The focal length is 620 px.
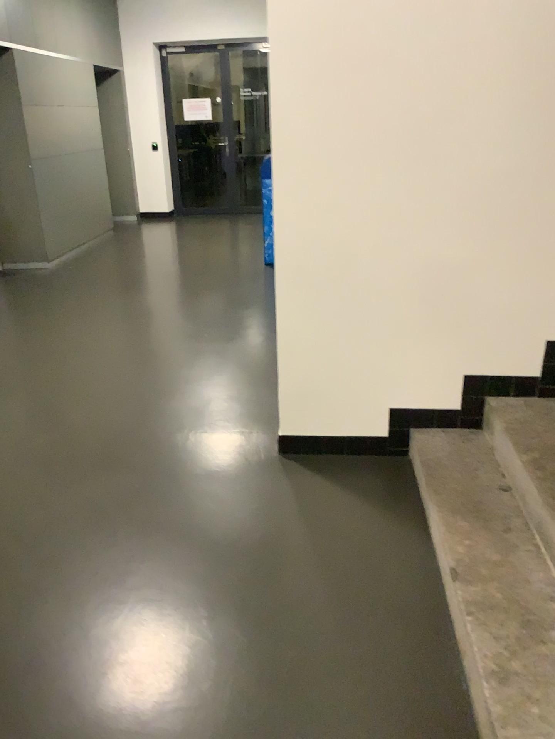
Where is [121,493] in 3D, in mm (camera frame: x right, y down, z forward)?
(-638, 545, 2533)

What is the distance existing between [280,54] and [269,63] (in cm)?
10

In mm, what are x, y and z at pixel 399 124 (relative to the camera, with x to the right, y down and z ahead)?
(444, -861, 2229)

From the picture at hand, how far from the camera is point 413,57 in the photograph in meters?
2.14

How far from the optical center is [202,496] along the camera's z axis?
249cm

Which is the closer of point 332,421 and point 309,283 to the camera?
point 309,283

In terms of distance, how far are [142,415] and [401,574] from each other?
1.67 metres

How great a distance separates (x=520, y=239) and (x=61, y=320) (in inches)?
134

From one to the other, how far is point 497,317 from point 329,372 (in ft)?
2.33

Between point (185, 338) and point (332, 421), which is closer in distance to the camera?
point (332, 421)

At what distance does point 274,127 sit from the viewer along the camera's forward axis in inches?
89.6

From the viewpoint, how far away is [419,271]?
2420 millimetres

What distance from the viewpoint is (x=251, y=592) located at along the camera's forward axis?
1.99 m

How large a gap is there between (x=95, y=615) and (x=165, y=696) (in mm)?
400

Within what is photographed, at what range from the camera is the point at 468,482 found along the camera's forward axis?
227 cm

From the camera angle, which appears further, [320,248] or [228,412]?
[228,412]

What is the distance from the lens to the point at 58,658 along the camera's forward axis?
1.76 metres

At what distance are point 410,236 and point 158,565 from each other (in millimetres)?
1525

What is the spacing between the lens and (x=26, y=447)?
290cm

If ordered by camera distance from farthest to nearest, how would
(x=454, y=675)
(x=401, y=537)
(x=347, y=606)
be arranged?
(x=401, y=537) > (x=347, y=606) > (x=454, y=675)

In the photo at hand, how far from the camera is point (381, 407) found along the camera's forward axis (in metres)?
2.66

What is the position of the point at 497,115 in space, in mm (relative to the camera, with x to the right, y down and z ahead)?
(787, -878, 2193)

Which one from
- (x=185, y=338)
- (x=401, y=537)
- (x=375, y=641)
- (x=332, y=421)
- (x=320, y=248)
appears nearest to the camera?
(x=375, y=641)
